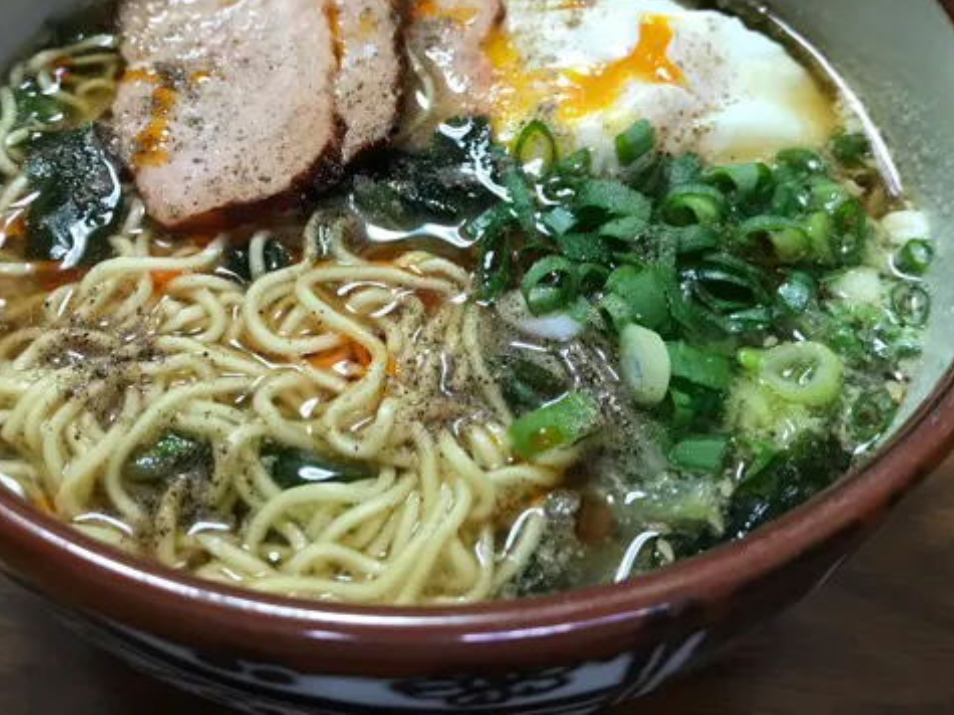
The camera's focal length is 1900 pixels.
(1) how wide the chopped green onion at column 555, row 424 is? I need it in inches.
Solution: 0.3 inches
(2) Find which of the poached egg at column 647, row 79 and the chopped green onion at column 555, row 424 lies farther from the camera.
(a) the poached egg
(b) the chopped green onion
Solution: a
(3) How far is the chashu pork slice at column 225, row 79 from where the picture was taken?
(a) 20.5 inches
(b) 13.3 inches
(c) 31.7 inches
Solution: b
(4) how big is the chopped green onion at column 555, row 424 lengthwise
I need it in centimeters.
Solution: 1.4 centimeters
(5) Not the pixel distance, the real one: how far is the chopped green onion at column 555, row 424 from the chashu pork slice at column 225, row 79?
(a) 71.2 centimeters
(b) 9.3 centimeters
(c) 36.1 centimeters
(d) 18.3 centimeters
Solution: b
